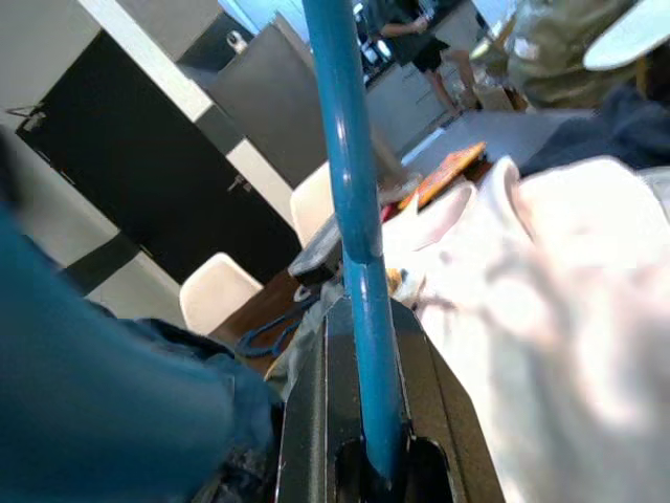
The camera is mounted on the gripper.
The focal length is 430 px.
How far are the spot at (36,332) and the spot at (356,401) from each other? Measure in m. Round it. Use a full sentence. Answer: A straight line from the spot at (36,332) to the spot at (356,401) would be 0.06 metres long.
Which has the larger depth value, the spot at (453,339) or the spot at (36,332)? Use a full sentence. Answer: Between the spot at (453,339) and the spot at (36,332), the greater distance from the camera belongs to the spot at (453,339).
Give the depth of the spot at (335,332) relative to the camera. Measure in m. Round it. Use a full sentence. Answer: Along the camera's viewing axis, the spot at (335,332) is 0.08 metres out.
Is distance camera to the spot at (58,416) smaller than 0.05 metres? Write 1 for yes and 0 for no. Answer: 0
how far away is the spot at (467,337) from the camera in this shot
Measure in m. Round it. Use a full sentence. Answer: The z-distance from the camera to the spot at (467,337) is 0.21 metres.
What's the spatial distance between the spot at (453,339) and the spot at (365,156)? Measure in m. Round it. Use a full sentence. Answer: Taking depth into account, the spot at (453,339) and the spot at (365,156) are 0.18 metres apart.
